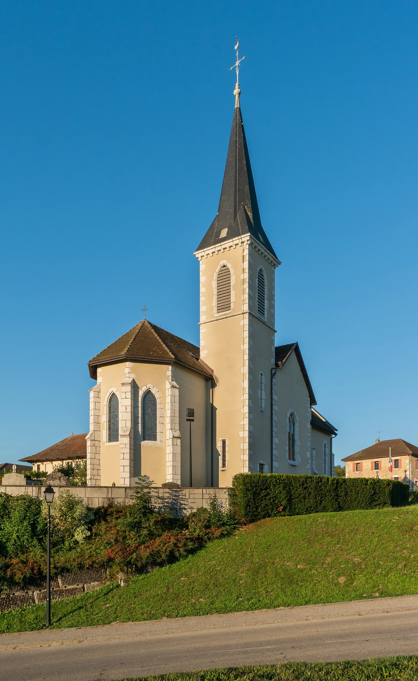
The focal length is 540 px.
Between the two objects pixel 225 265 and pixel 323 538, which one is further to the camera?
pixel 225 265

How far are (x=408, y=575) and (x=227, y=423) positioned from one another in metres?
13.6

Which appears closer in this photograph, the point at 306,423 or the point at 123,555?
the point at 123,555

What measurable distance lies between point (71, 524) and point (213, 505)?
573cm

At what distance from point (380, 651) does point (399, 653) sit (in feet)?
1.17

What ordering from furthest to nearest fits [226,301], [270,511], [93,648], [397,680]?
[226,301] → [270,511] → [93,648] → [397,680]

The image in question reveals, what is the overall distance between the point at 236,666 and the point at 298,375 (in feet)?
81.6

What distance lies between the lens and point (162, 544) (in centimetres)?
1820

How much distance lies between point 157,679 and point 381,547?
1081 cm

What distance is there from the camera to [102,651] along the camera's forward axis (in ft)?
39.1

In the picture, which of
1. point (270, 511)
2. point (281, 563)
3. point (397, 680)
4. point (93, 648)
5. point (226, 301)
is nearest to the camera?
point (397, 680)

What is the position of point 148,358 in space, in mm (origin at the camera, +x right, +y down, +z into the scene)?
(-2815, 855, 24938)

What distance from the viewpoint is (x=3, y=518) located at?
18531mm

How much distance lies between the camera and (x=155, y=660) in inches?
431

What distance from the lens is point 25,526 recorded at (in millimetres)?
18359

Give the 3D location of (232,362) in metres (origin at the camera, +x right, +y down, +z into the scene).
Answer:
(1.29, 1.17, 28.77)

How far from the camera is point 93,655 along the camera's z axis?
1166 cm

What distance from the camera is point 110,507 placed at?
2012cm

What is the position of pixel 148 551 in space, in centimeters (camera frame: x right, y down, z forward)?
(-200, 701, 1777)

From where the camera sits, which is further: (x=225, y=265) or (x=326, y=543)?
(x=225, y=265)

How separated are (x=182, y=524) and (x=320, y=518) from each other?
17.9ft

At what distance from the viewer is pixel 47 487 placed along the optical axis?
16.1 meters

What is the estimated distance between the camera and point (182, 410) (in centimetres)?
2619
